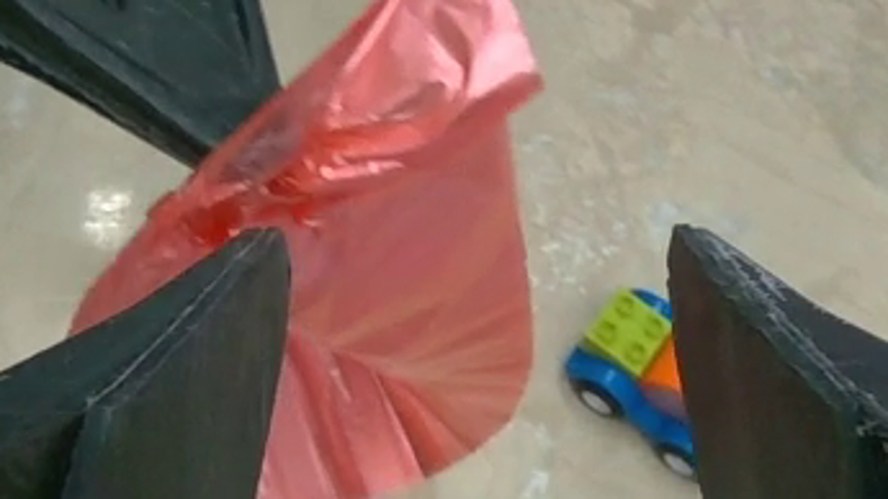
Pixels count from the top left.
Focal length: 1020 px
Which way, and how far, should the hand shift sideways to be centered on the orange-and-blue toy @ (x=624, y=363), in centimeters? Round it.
right 7 centimeters

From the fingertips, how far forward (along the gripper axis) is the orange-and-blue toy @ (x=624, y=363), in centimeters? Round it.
14 centimeters

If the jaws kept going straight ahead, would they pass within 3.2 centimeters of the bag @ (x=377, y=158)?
yes

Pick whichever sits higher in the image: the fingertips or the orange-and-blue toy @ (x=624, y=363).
the fingertips

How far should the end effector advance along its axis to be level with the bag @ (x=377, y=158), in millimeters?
15 millimeters

